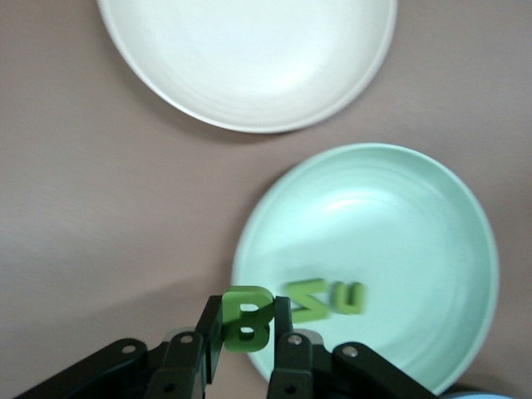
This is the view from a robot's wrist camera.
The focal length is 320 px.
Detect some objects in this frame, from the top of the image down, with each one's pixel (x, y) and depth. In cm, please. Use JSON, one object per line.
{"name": "white plate", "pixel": [247, 66], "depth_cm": 23.4}
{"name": "mint green plate", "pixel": [394, 221], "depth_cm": 25.2}

